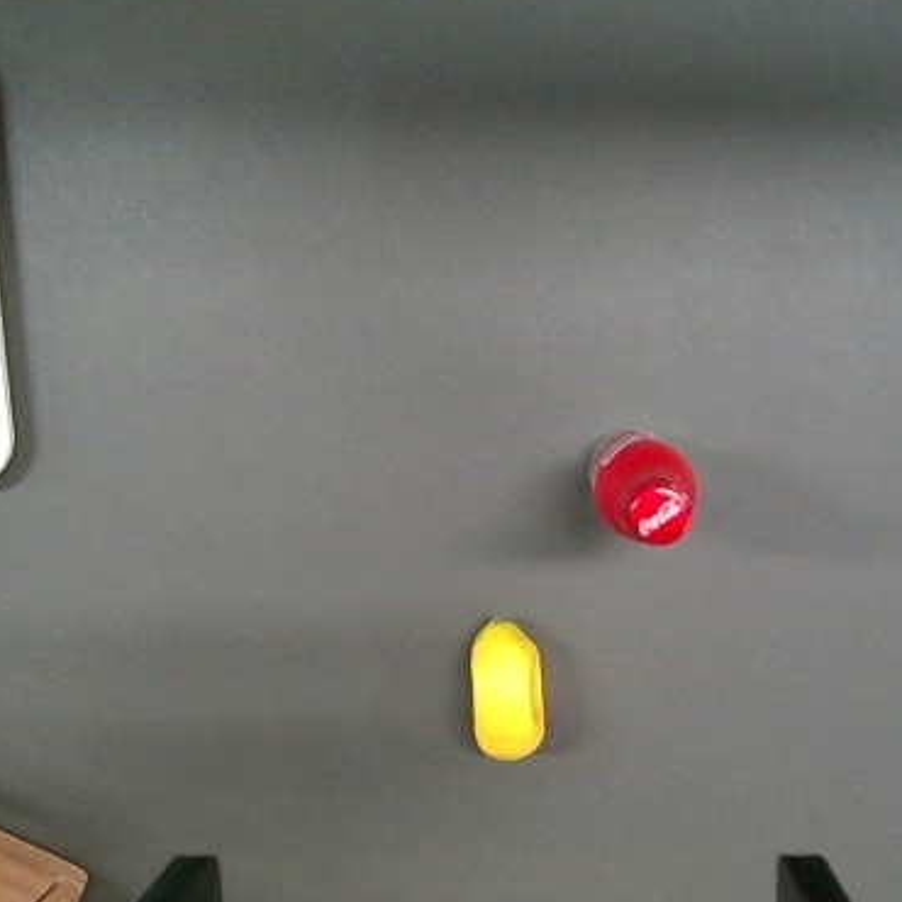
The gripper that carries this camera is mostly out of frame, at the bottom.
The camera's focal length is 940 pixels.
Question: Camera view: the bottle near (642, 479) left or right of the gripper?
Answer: Right

